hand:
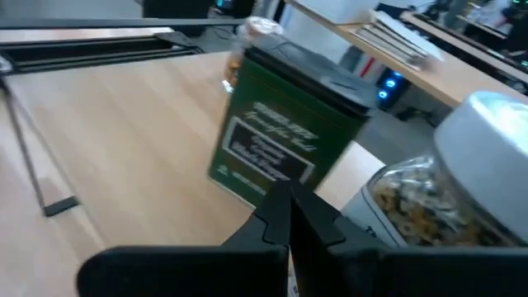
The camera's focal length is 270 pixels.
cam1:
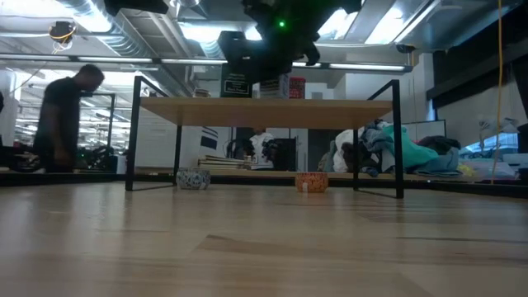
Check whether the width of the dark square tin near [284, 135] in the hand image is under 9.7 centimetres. Yes.
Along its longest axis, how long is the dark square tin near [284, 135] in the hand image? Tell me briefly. 8.5 centimetres.
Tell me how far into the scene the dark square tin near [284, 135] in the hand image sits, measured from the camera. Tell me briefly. Roughly 12.0 centimetres from the viewpoint.
